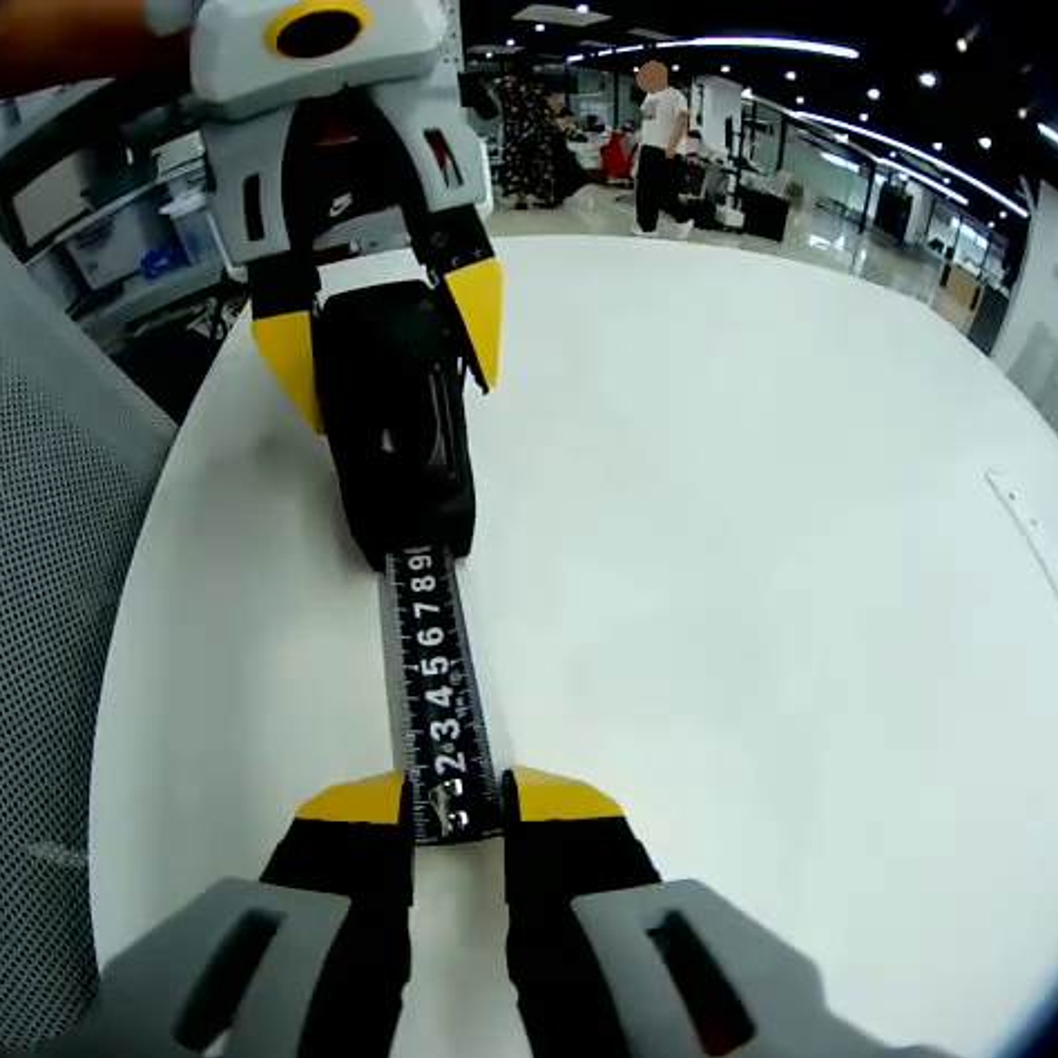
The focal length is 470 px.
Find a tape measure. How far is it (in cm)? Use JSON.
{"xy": [451, 775], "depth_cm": 11.3}
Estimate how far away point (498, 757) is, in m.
0.130
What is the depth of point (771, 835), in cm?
10.3
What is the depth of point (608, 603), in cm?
16.0
